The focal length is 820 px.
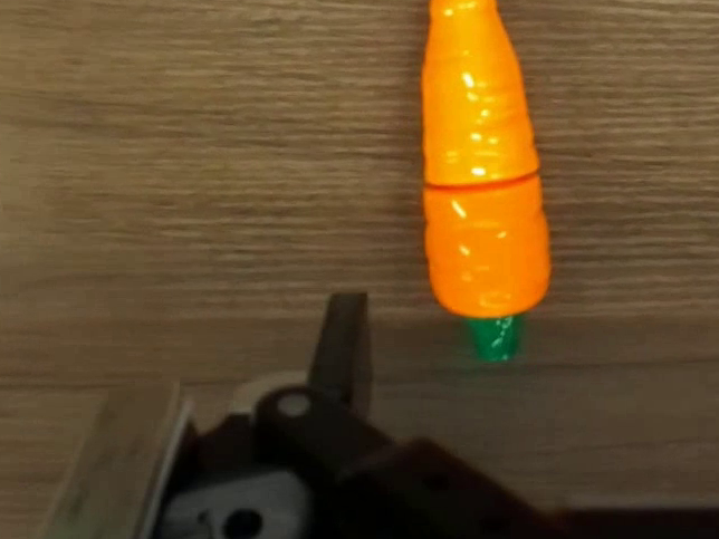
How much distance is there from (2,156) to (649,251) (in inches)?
7.92

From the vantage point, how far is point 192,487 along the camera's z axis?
0.359 feet

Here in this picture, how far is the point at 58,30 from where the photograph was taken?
24.5 centimetres

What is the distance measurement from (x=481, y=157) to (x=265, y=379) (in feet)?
0.329

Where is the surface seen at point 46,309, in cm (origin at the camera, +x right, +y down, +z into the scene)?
(-9.9, 1.2, 27.4)

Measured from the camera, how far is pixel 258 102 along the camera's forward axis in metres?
0.247

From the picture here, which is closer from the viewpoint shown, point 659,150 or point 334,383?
point 334,383

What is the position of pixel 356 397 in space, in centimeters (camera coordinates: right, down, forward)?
(0.0, 2.0, 13.3)

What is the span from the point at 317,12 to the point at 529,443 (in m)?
0.158

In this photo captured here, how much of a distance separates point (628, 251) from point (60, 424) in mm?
196

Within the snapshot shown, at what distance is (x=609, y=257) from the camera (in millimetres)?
256

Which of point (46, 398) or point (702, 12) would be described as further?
point (46, 398)

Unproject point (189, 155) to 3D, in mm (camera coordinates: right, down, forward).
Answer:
(-51, -35, 254)

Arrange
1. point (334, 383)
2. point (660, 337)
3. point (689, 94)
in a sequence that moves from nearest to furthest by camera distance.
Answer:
point (334, 383)
point (689, 94)
point (660, 337)

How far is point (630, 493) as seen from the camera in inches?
11.21

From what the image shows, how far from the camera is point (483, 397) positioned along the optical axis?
27.6cm

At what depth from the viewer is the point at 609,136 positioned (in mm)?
243

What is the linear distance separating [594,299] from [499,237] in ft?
0.208

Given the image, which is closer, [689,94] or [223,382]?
[689,94]

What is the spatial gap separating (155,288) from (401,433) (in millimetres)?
94

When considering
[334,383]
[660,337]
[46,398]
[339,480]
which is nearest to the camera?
[339,480]

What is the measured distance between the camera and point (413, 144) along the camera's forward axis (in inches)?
9.76

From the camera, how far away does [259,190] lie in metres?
0.256
